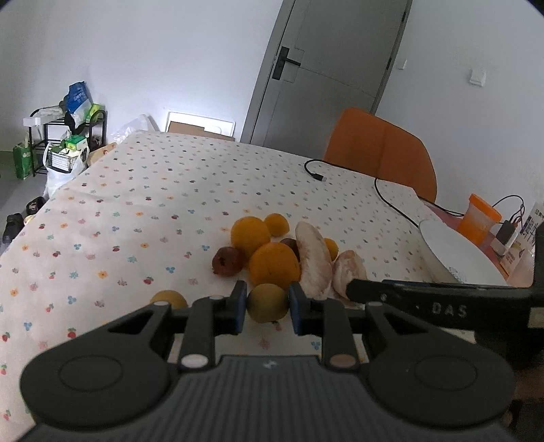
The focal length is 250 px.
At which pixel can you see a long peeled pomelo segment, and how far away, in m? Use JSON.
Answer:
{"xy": [313, 260], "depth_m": 0.205}

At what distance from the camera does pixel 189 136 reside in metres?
0.472

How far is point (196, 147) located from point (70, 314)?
1.209ft

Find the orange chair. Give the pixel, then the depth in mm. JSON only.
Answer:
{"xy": [381, 153], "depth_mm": 786}

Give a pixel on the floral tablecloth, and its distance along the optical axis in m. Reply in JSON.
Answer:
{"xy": [163, 204], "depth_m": 0.258}

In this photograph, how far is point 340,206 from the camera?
0.384 m

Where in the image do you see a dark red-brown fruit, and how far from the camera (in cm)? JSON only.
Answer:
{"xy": [227, 261], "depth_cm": 19.2}

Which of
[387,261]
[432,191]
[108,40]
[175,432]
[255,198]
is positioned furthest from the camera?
[108,40]

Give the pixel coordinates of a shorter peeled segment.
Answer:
(350,274)

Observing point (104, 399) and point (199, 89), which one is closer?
point (104, 399)

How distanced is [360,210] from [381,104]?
62.65 inches

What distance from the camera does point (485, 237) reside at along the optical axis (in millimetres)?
452

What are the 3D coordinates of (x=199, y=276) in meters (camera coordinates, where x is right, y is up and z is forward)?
(-0.056, -0.039, 0.193)

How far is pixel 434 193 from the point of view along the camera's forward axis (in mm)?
768

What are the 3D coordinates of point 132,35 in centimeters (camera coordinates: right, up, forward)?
(-90.7, 125.4, 110.7)

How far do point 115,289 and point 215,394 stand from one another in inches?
5.81

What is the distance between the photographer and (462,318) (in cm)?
10.5

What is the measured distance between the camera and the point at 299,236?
0.711 ft

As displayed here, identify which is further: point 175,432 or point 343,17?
point 343,17

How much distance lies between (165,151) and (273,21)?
1.461 meters

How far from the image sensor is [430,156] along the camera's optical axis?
3.667 feet

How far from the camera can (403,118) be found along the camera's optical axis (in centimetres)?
133.2

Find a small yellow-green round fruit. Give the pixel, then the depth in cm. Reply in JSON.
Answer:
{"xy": [267, 303], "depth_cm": 12.8}
